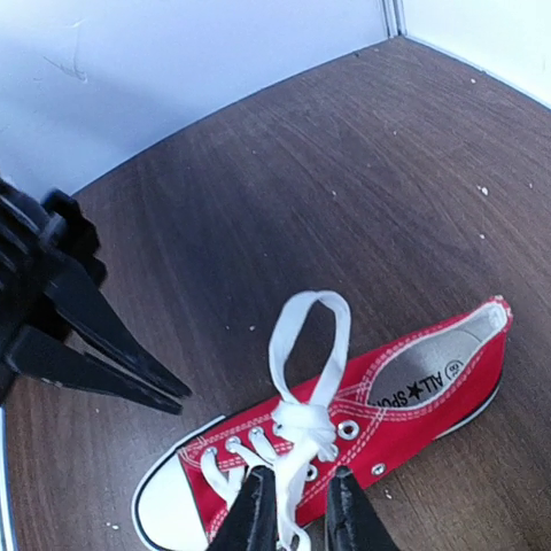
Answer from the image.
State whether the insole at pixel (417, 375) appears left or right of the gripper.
right
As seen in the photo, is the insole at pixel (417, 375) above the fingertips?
yes
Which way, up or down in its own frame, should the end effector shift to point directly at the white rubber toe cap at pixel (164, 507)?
down
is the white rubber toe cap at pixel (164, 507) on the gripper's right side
no
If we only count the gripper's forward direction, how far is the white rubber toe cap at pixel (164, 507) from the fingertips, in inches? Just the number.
2.2
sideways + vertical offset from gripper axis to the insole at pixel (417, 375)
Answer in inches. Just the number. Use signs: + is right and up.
2.9, -2.4
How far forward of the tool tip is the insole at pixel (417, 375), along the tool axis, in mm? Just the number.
120
